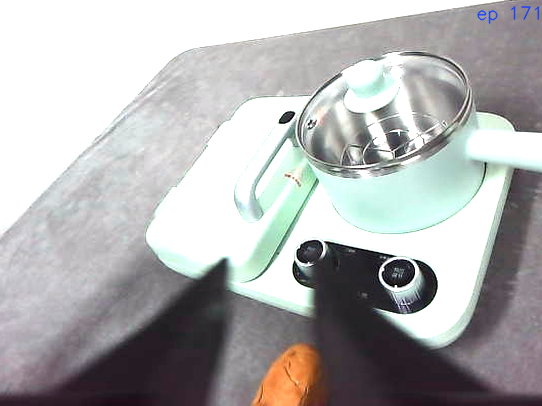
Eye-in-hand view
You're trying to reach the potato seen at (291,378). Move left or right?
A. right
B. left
A.
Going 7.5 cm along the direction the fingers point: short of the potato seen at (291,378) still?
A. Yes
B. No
A.
